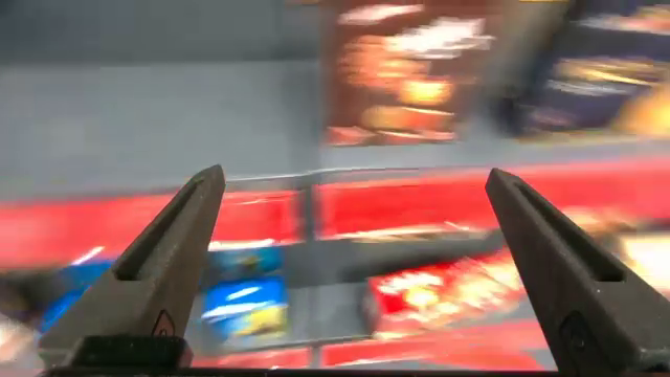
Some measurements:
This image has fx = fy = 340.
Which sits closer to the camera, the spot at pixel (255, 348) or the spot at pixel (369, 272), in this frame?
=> spot at pixel (255, 348)
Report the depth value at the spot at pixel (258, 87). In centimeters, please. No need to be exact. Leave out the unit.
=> 29
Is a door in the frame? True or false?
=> False
